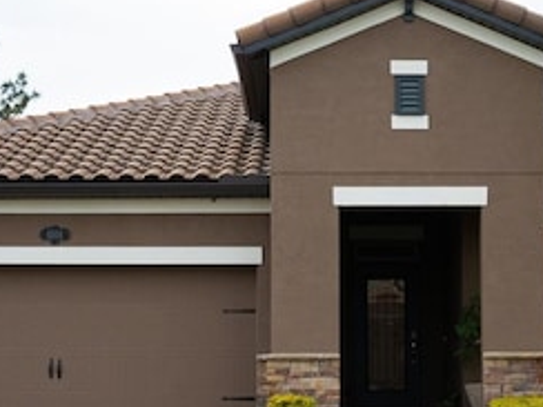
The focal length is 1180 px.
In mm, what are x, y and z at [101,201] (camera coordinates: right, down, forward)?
(-2144, -26, 15031)

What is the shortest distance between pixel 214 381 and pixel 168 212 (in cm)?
222

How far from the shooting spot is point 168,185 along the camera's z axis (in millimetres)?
14781

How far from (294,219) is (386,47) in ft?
7.53

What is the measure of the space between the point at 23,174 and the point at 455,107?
5.43 m

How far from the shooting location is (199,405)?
14847 millimetres

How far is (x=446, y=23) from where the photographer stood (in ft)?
45.4

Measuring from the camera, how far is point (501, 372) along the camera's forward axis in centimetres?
1326

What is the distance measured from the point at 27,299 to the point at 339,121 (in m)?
4.70

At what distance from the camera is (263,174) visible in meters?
14.6

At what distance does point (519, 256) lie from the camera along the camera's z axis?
13.5 m

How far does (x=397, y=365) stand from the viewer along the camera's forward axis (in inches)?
661

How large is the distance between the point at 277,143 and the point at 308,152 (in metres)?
0.38

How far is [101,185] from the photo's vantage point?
582 inches

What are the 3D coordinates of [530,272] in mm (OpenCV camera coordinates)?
(3000, 798, 13450)

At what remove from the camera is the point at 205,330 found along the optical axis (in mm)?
14973

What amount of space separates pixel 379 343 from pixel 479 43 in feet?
16.5

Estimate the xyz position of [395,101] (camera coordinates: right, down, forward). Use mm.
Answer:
(1454, -1202, 13788)
